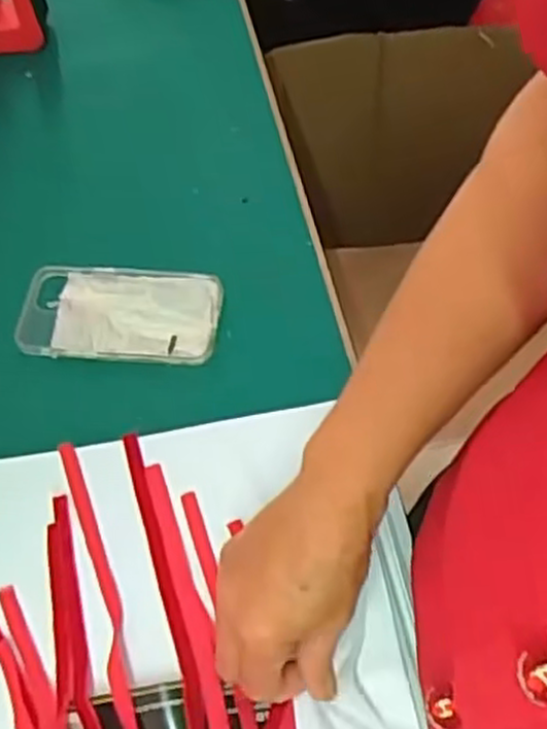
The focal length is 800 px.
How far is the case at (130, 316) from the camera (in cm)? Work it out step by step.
Edges: (21, 309), (219, 321)
True size ≈ 15.0 cm
Apparent size = √((219 − 21)² + (321 − 309)²) = 198 px
Depth = focal length × true size ÷ apparent size = 800 × 15.0 ÷ 198 = 60.6 cm
